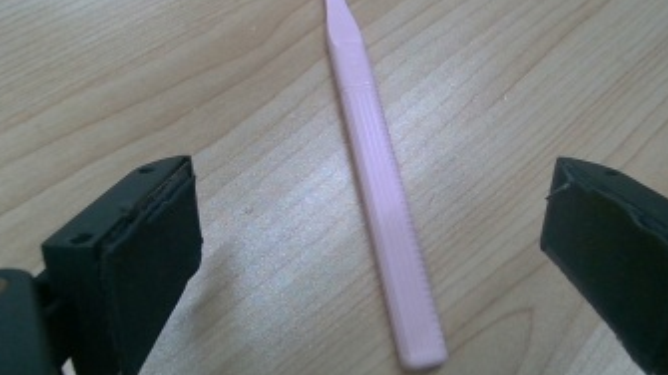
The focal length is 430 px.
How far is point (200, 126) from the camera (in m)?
0.14
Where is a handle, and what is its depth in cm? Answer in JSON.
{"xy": [381, 208], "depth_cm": 13.2}
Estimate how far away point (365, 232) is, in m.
0.13
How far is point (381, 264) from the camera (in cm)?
12.5
